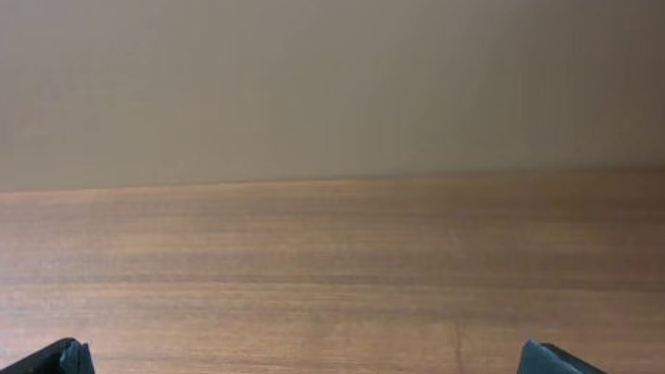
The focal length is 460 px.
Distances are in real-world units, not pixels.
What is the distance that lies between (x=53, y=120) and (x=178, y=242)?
0.27m

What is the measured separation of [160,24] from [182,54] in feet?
0.14

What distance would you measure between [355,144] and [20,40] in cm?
43.8

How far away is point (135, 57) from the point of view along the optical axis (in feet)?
1.82

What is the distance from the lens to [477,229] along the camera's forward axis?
0.49m

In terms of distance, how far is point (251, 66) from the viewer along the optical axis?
1.826 feet

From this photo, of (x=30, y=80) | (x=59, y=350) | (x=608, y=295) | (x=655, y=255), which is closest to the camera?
(x=59, y=350)

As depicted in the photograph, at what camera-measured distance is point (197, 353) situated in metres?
0.35

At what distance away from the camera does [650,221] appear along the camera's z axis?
0.49 metres

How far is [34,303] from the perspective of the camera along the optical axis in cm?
41.4

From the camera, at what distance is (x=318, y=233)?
1.645 ft

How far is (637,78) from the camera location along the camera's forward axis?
0.55m

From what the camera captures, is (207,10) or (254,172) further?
(254,172)

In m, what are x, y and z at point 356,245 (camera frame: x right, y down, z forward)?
(0.024, 0.060, 0.477)

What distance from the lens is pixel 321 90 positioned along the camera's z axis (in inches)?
22.38

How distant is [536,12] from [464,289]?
32.3 cm

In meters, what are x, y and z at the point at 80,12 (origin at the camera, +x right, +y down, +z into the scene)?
(-0.300, -0.209, 0.532)

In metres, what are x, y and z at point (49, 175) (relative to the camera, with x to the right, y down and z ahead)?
(-0.407, -0.016, 0.638)

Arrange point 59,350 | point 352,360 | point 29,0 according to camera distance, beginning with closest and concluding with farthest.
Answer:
point 59,350
point 352,360
point 29,0

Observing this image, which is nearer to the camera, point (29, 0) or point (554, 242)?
point (554, 242)

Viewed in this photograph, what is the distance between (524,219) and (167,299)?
37.5cm

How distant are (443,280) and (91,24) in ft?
1.62

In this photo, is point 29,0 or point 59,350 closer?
point 59,350
